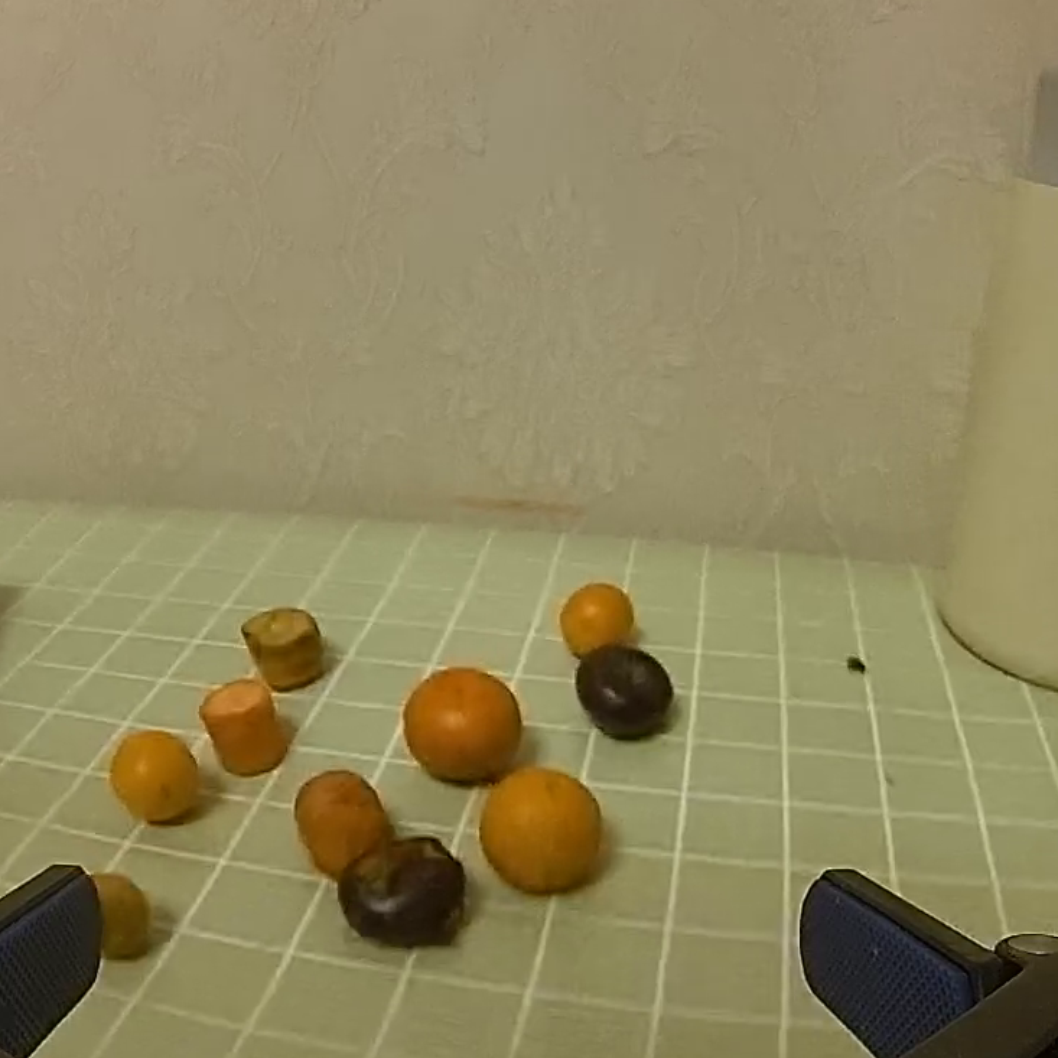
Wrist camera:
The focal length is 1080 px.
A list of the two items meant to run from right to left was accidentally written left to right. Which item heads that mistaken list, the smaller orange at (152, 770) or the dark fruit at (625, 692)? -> the smaller orange
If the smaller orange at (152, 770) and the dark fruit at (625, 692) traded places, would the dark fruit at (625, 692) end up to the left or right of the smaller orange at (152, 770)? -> left
